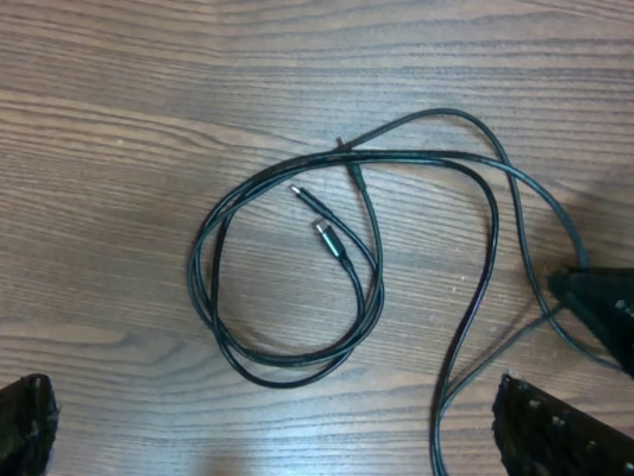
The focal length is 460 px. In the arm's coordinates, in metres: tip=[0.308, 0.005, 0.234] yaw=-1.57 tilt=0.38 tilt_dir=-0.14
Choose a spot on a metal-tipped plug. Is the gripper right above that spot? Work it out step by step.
Metal-tipped plug: pixel (324, 229)
Where the gripper would land: (261, 260)
Error right in the picture ≈ 0.046 m
Error up in the picture ≈ 0.023 m
Picture right, in the arm's axes = (cos(yaw), sin(yaw)) = (cos(-1.57), sin(-1.57)) = (0.001, -1.000)
Picture up, in the arm's axes = (-sin(yaw), cos(yaw)) = (1.000, 0.001)
Move = error right * picture right + error up * picture up = 0.046 * (0.001, -1.000) + 0.023 * (1.000, 0.001) = (0.023, -0.046) m
New position = tip + move = (0.308, 0.005) + (0.023, -0.046) = (0.331, -0.041) m
Length of the move = sqrt(0.023^2 + (-0.046)^2) = 0.051 m
Lined up (within 0.02 m)? 0.051 >= 0.02, so no
